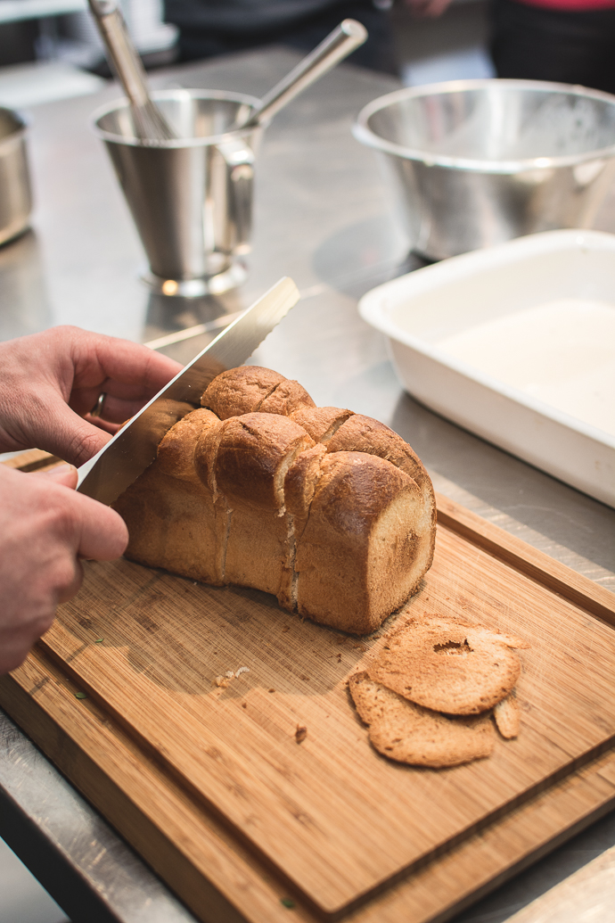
Question: Tell which of the bread crust slice at 448,664 and the stainless steel bucket at 189,187 is physically bigger.
Answer: stainless steel bucket

Question: The stainless steel bucket at 189,187 and the bread crust slice at 448,664: which is further from the camera?
Answer: stainless steel bucket

Question: How broad is the loaf of brioche (centimeters)? Digits only.
Answer: 12.9

Question: Give me the depth of the bread knife. (Unit: centimeters) Digits only.
Answer: 81.8

Question: Along the viewing direction, how far away is the loaf of brioche (centimeters)? Digits only.
Answer: 77.1

